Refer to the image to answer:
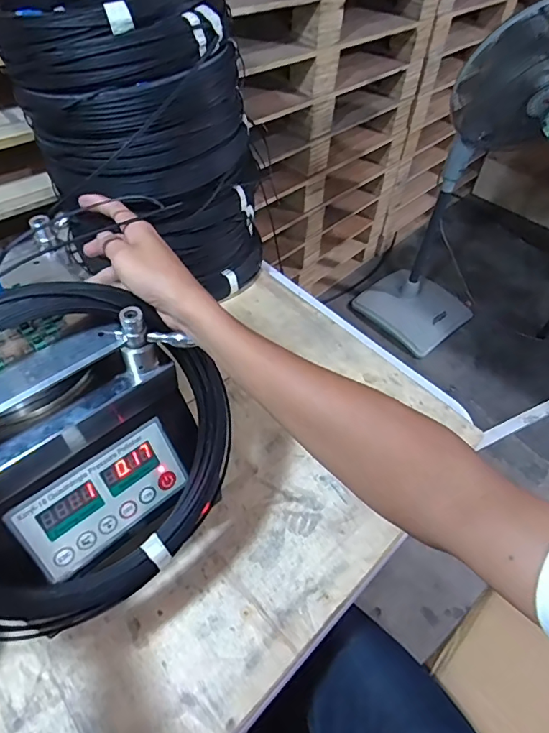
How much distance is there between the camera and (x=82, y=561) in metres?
0.476

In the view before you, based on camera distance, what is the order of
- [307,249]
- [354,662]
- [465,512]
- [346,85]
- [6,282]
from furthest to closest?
[307,249]
[346,85]
[354,662]
[6,282]
[465,512]

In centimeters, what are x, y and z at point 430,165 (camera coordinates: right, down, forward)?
(63.8, -82.4, 189.1)

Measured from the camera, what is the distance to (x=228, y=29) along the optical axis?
63.3cm

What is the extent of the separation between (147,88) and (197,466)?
459mm

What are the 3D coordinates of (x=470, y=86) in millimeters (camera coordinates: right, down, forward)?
(548, -787, 1278)

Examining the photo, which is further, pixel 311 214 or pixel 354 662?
pixel 311 214

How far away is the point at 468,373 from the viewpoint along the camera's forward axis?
1.819m

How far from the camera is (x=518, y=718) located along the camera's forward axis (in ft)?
2.034

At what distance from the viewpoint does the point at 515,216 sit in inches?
98.25

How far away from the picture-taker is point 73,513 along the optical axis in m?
0.469

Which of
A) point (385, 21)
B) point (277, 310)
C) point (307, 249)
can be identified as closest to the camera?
point (277, 310)

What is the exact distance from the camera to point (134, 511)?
50.0cm

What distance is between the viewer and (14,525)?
436mm

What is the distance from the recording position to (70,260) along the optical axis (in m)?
0.542

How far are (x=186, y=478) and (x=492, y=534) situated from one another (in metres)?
0.321

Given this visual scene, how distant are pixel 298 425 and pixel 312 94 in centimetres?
116.4

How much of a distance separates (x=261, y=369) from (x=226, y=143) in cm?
46.1

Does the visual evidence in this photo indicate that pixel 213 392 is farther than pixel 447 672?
No

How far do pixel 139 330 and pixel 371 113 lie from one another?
1.429 meters

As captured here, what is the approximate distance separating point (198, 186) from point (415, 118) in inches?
51.77

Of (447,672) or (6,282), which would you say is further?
(447,672)

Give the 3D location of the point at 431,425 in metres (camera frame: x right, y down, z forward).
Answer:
(0.116, 0.042, 0.357)
